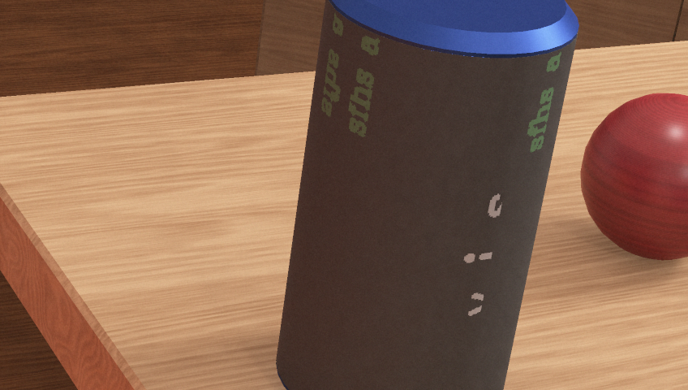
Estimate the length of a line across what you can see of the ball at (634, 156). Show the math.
Actual span ≈ 5.2 cm
Edges: (634, 99), (634, 253)
Apparent span = 253 − 99 = 154 px
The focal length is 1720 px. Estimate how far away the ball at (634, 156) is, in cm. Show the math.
Distance = focal length × actual span / apparent span = 1720 × 5.2 / 154 = 58.1 cm
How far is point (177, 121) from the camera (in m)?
0.640
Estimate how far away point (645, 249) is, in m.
0.574
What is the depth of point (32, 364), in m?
2.037
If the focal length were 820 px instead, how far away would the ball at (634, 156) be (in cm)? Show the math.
Distance = focal length × actual span / apparent span = 820 × 5.2 / 154 = 27.7 cm
